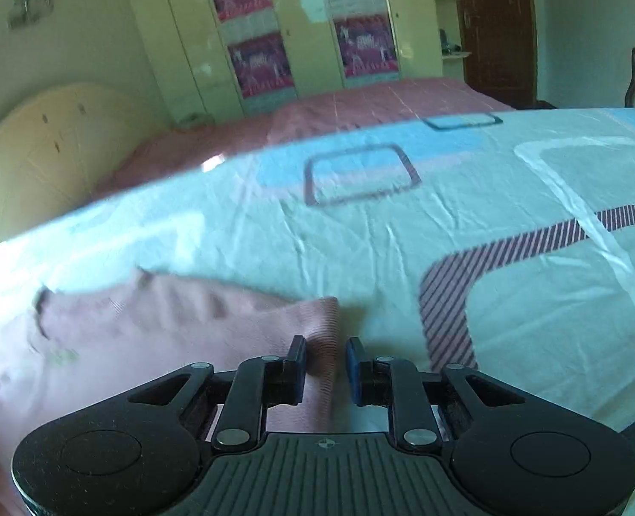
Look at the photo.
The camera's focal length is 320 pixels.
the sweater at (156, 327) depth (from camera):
195 millimeters.
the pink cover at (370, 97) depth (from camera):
1322 millimeters.
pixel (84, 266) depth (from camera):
304 millimeters.
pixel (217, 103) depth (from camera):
2091 millimeters.
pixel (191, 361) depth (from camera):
168 millimeters.
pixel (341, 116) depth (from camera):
1173 millimeters.
